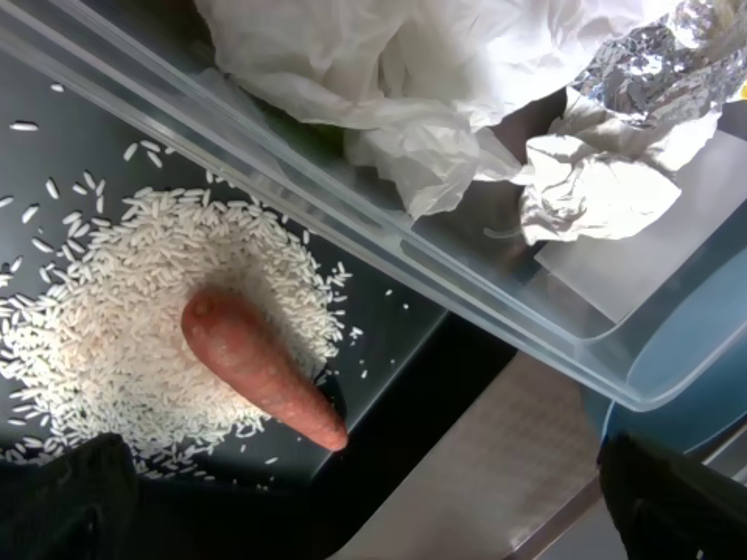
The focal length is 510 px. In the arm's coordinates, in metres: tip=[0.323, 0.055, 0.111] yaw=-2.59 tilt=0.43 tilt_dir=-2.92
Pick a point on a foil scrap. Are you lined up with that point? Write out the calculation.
Foil scrap: pixel (663, 55)
Where the gripper would land: (233, 205)
Gap right in the image ≈ 0.121 m
Gap up in the image ≈ 0.055 m
Image right, in the arm's axes = (cos(yaw), sin(yaw)) = (cos(-2.59), sin(-2.59)) = (-0.852, -0.524)
Image up, in the arm's axes = (-sin(yaw), cos(yaw)) = (0.524, -0.852)
Move = gap right * image right + gap up * image up = 0.121 * (-0.852, -0.524) + 0.055 * (0.524, -0.852) = (-0.074, -0.110) m
Target = tip + move = (0.323, 0.055) + (-0.074, -0.110) = (0.249, -0.055) m
Length of the move = sqrt((-0.074)^2 + (-0.110)^2) = 0.133 m
Lined up (within 0.02 m)? 0.133 >= 0.02, so no
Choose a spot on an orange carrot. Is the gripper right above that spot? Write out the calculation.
Orange carrot: pixel (259, 369)
Where the gripper would land: (233, 205)
Gap right in the image ≈ -0.004 m
Gap up in the image ≈ -0.054 m
Image right, in the arm's axes = (cos(yaw), sin(yaw)) = (cos(-2.59), sin(-2.59)) = (-0.852, -0.524)
Image up, in the arm's axes = (-sin(yaw), cos(yaw)) = (0.524, -0.852)
Move = gap right * image right + gap up * image up = -0.004 * (-0.852, -0.524) + (-0.054) * (0.524, -0.852) = (-0.025, 0.048) m
Target = tip + move = (0.323, 0.055) + (-0.025, 0.048) = (0.298, 0.103) m
Length of the move = sqrt((-0.025)^2 + 0.048^2) = 0.054 m
Lined up (within 0.02 m)? 0.054 >= 0.02, so no
